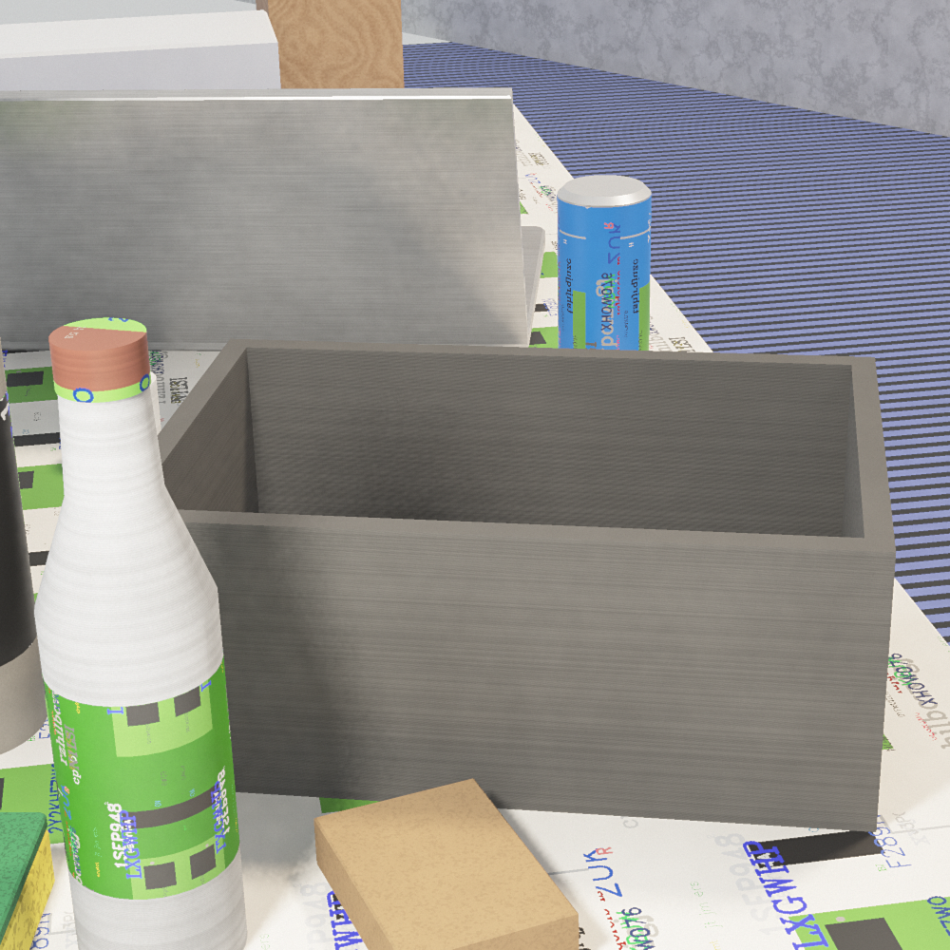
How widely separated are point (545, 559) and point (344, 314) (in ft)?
1.723

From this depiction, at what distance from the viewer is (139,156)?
1.114 m

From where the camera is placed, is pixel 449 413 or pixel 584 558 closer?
pixel 584 558

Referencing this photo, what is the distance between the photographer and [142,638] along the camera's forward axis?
62.2 cm

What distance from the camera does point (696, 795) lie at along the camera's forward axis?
76.0 centimetres

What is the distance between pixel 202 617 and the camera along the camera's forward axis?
63.5 centimetres

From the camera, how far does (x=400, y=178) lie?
1117 mm

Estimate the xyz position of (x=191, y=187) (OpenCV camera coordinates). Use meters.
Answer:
(-0.164, -0.166, 1.134)

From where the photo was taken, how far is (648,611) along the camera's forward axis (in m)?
0.730

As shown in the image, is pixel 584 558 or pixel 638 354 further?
pixel 638 354

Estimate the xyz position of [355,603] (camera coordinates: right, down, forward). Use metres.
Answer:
(-0.045, 0.049, 0.747)

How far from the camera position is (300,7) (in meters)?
2.403

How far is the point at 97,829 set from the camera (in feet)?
2.138

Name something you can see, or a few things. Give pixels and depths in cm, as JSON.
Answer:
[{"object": "can", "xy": [603, 263], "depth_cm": 109.6}]

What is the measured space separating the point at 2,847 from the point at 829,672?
0.309 meters

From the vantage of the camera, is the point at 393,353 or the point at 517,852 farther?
the point at 393,353

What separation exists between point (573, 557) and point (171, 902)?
0.191 m

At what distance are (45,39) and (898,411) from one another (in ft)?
4.505
